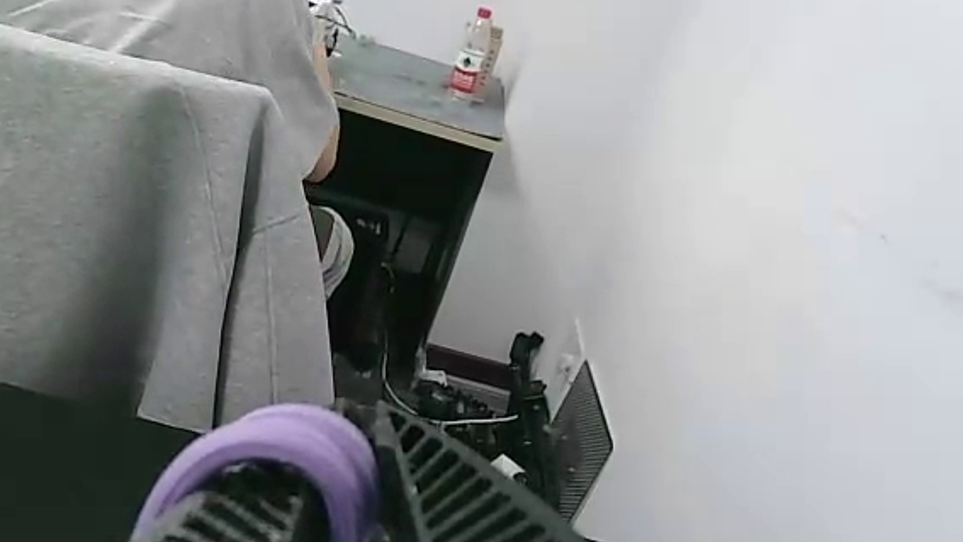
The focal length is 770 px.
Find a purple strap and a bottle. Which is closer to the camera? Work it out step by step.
Purple strap: at (308, 437), depth ≈ 11.4 cm
Bottle: at (478, 43), depth ≈ 176.7 cm
Compare the depths: 11.4 < 176.7
Answer: purple strap
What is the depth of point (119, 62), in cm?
65.0
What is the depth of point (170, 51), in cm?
86.4
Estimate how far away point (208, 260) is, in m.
0.690
